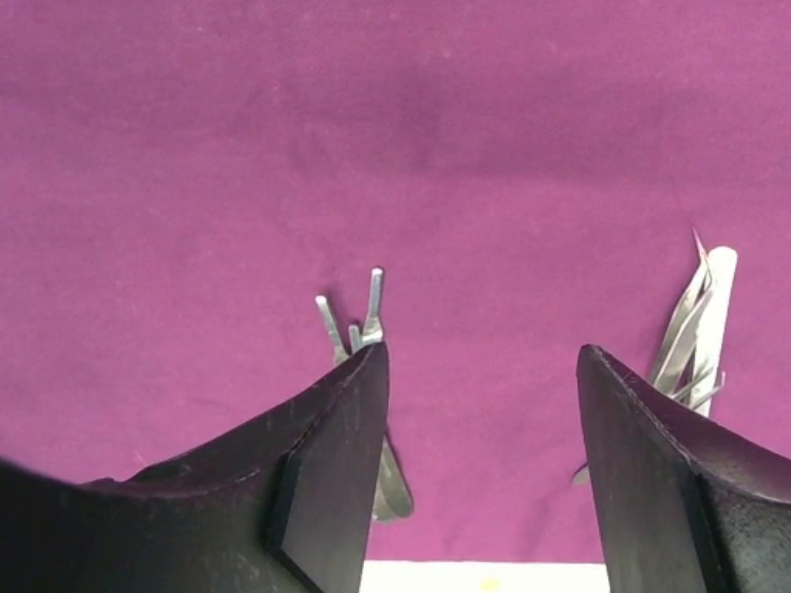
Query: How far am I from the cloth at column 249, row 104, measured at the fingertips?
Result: The gap between the jaw tips and the cloth is about 11.9 cm.
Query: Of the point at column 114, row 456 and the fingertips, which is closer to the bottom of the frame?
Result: The point at column 114, row 456 is closer to the bottom edge than the fingertips.
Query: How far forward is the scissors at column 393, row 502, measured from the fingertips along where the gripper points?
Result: Along the gripper's pointing direction, the scissors at column 393, row 502 lie ahead of the fingertips by 2.6 cm.
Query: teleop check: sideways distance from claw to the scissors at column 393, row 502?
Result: The lateral shift required before the jaws line up with the scissors at column 393, row 502 is 4.5 cm to the left.
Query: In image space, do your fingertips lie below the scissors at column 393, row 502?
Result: No.
